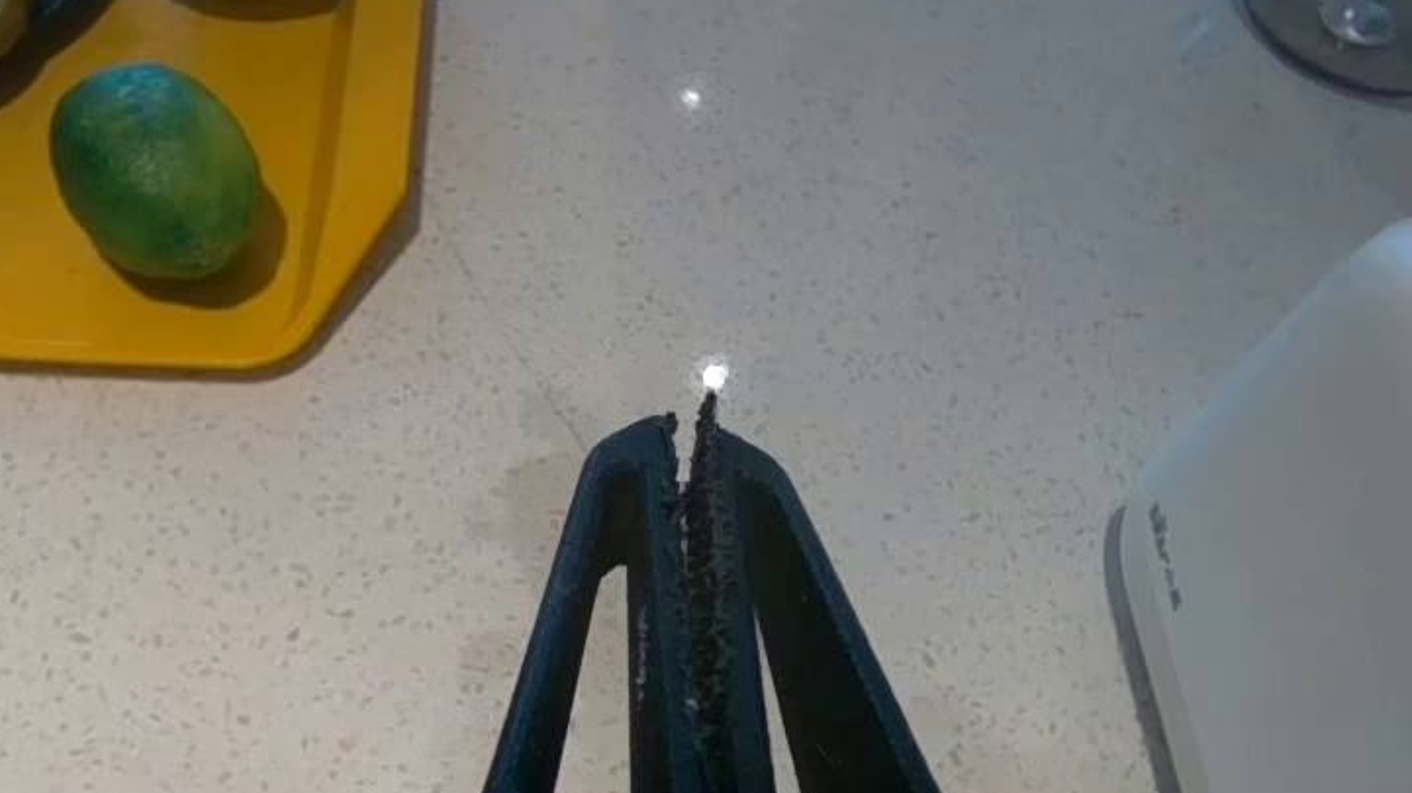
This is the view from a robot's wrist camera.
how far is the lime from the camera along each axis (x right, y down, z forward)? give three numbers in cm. (-12.3, -11.5, 39.2)
